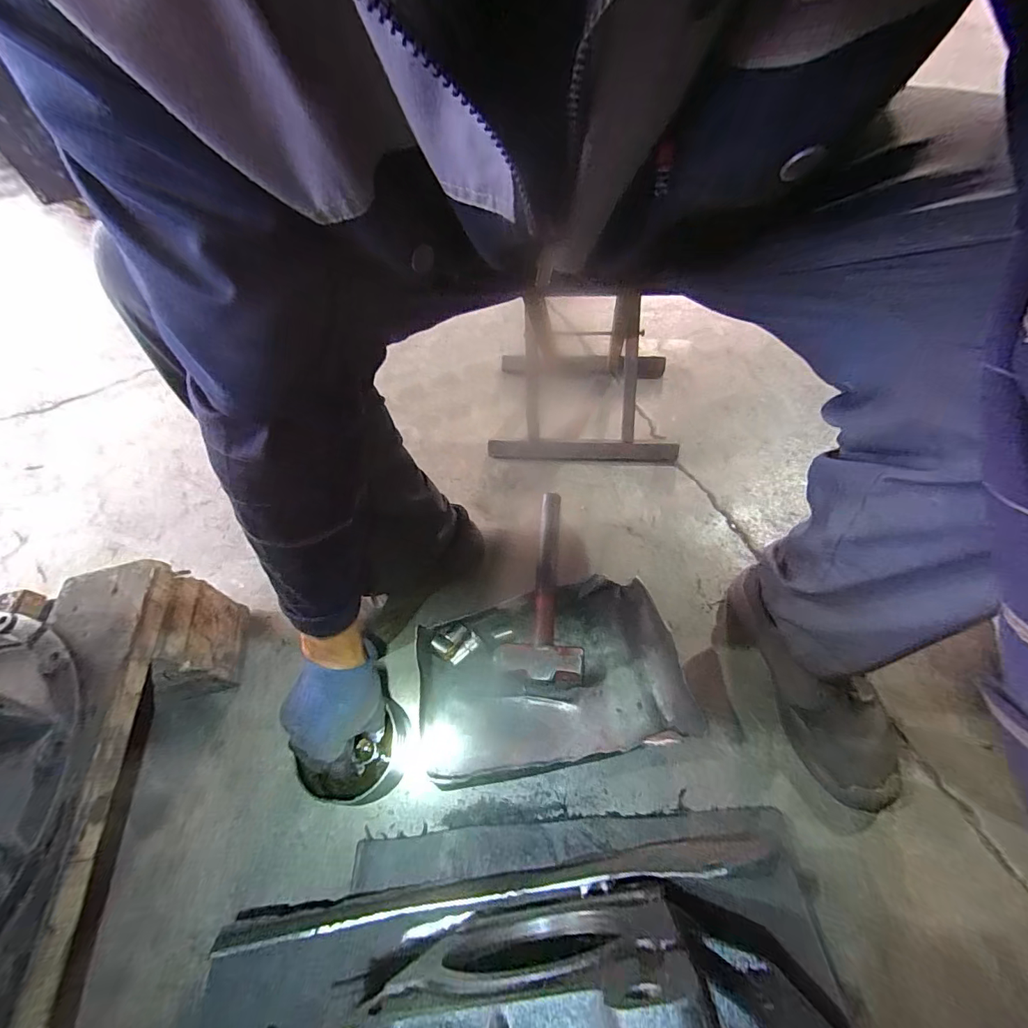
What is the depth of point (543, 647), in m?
0.57
